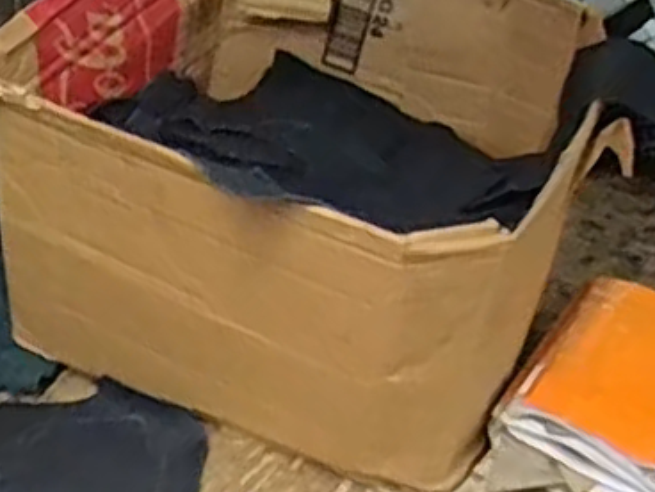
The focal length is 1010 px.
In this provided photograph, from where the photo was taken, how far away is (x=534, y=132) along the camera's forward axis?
87.4 cm

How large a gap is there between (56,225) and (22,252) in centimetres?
5.0

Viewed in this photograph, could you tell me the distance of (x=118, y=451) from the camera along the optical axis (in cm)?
69.3

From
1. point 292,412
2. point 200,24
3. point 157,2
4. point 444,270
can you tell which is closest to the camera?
point 444,270

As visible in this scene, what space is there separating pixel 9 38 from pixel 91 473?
0.291m

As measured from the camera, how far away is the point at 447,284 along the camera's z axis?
0.550 m

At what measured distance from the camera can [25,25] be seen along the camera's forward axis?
665 mm

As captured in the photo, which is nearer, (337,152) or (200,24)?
(337,152)

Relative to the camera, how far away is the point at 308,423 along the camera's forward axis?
0.659 meters

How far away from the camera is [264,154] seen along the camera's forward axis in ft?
2.328

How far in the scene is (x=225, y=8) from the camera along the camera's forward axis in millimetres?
908

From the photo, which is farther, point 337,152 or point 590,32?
point 590,32

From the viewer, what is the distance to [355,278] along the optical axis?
0.560 meters

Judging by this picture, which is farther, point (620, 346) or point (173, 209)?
point (620, 346)

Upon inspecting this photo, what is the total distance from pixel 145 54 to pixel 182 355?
0.909 ft

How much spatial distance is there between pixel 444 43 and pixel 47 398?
0.452 metres

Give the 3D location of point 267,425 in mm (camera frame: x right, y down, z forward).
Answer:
(-40, 120, 678)

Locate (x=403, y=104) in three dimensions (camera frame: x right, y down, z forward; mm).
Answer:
(69, -130, 939)

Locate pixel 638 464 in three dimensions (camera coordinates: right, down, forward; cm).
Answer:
(19.9, 14.0, 65.2)

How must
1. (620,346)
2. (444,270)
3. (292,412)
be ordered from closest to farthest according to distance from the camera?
(444,270) < (292,412) < (620,346)

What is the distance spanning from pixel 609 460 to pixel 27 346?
1.382ft

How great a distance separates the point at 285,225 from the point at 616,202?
1.787ft

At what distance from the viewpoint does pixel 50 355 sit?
0.741 metres
